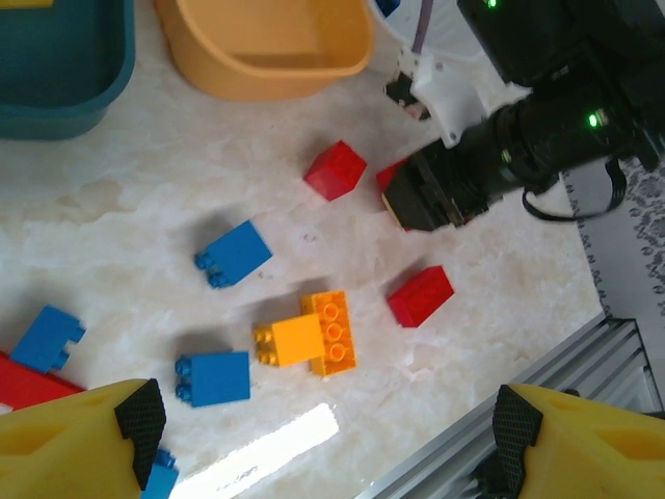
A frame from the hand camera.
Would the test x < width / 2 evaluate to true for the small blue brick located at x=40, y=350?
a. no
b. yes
b
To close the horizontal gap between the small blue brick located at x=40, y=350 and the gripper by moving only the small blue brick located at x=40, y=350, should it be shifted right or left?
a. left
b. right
b
